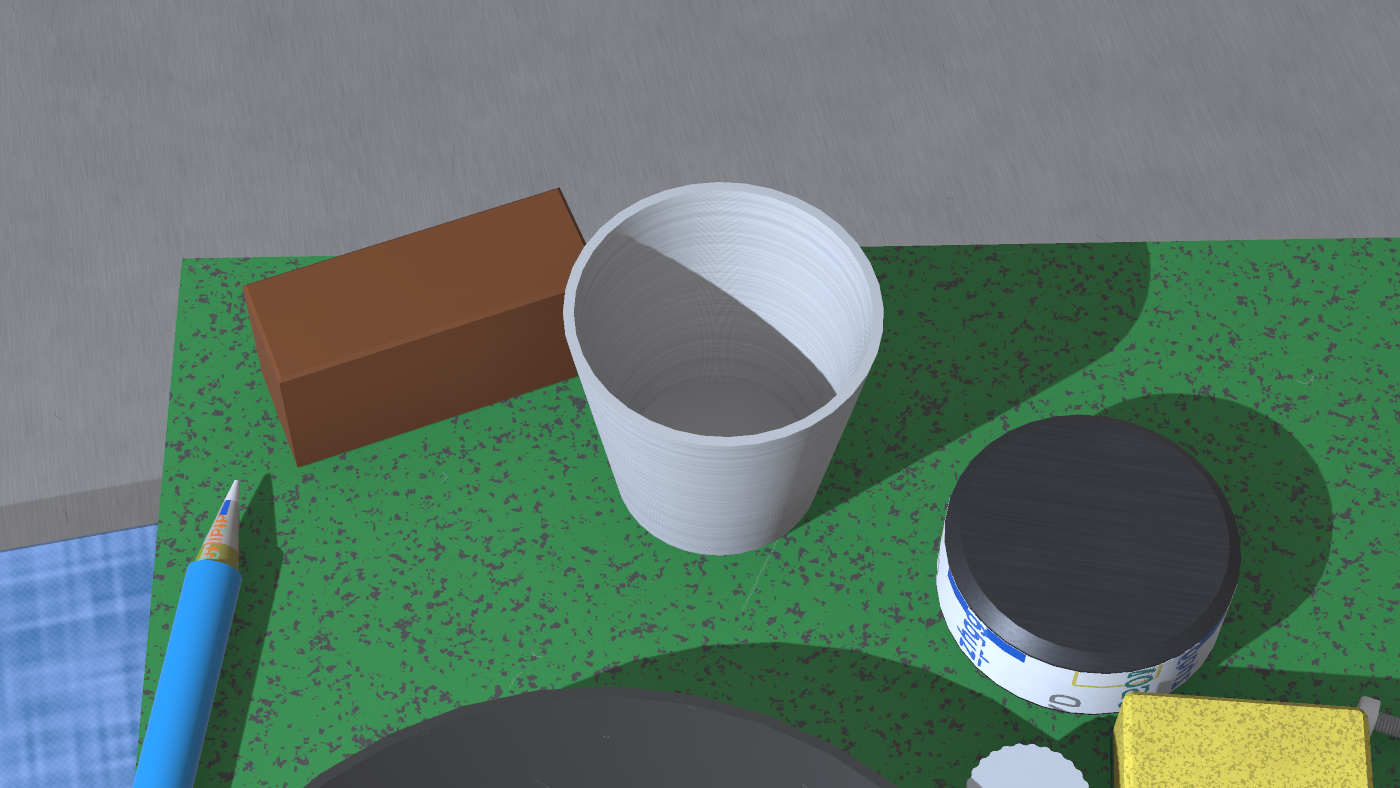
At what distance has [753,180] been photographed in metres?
1.90

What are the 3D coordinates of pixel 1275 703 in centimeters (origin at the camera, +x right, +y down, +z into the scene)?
(16.0, 8.6, 74.0)

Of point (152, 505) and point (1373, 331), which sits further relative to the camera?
point (152, 505)

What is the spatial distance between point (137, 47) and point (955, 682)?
1.32 m

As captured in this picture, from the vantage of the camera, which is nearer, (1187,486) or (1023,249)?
(1187,486)

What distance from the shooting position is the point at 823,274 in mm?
770

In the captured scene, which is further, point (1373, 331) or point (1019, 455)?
point (1373, 331)

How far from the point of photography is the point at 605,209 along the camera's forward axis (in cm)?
188.0

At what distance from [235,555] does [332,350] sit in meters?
0.07

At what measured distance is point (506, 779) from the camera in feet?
2.38

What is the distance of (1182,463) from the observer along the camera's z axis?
0.77 metres

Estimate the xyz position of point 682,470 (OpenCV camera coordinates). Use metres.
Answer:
(-0.005, 0.021, 0.737)

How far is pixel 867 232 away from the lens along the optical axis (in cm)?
187.2

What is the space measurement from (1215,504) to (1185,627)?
0.137ft

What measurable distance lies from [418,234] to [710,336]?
9.3 cm

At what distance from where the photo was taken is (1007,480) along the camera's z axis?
0.77 m

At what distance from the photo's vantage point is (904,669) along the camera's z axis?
775mm
